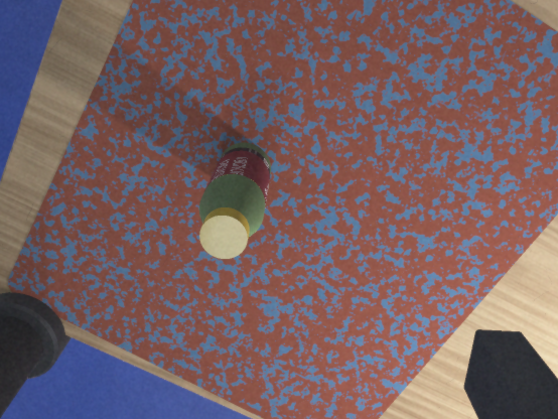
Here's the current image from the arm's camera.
How far is the spot at pixel <372, 268> from me, looking through this camera?
=> Approx. 49.8 cm.
does the bottle at <235, 200> exceed 50 cm in distance from the camera
=> No.
Where along the depth axis is the spot at pixel <52, 63>, counting from the camera?
=> Approx. 43.8 cm.
